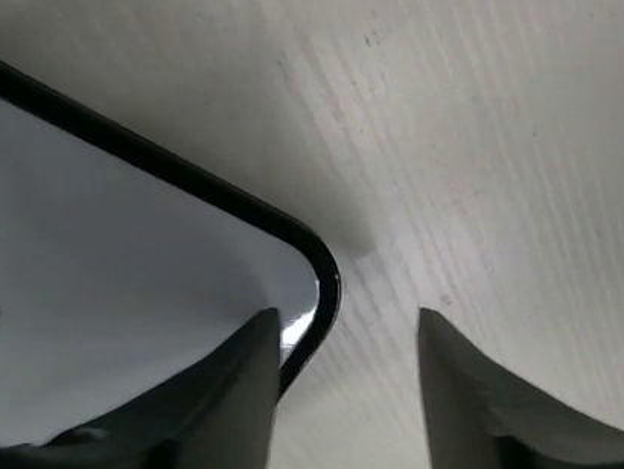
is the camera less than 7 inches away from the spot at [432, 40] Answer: yep
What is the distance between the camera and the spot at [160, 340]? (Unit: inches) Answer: 6.2 inches
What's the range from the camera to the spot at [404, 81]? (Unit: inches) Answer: 5.6 inches
